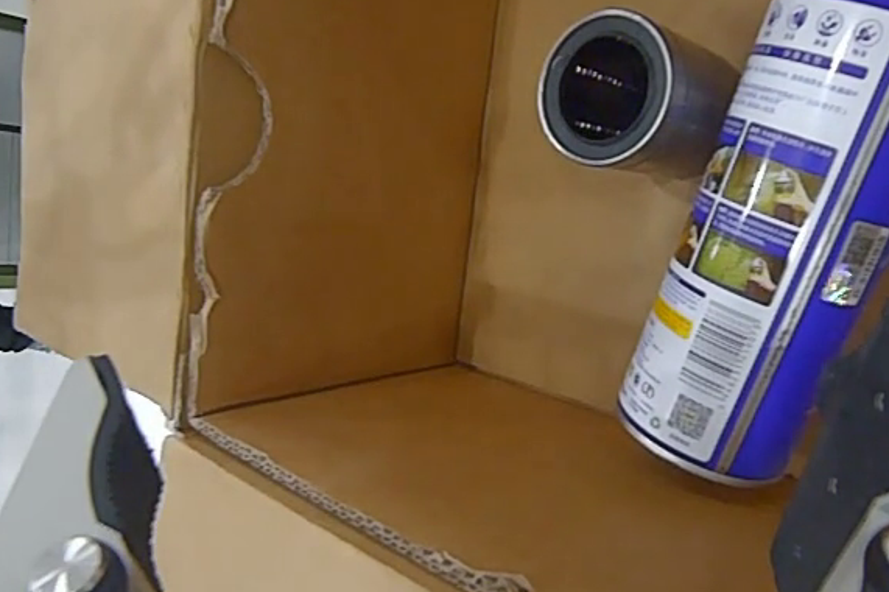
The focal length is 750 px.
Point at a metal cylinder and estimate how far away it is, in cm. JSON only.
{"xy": [625, 92], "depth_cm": 26.2}
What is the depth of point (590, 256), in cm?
33.6
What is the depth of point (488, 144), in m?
0.366
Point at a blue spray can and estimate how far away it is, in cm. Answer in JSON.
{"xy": [866, 58], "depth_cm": 20.2}
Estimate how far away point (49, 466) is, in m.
0.095
